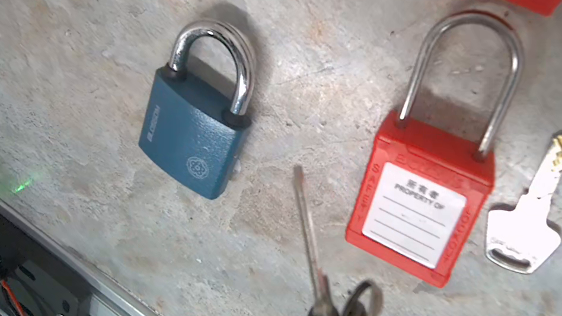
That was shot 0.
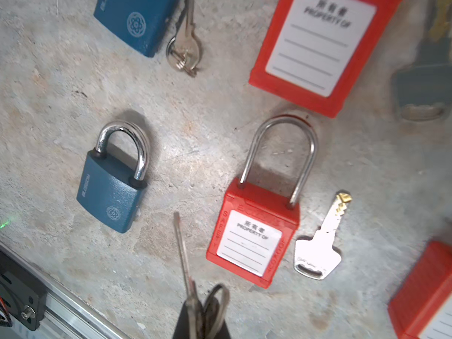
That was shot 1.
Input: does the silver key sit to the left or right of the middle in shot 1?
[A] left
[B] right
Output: B
